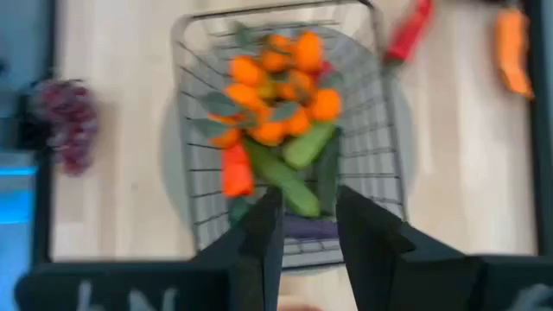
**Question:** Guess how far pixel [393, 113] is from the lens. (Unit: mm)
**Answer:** 413

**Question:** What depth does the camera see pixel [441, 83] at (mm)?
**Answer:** 424

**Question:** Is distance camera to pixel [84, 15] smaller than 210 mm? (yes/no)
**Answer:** No.

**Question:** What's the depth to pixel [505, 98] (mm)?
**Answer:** 422

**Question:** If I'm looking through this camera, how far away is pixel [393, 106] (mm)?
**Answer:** 420

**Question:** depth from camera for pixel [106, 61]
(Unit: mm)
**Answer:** 426

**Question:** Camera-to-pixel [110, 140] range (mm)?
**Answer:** 418

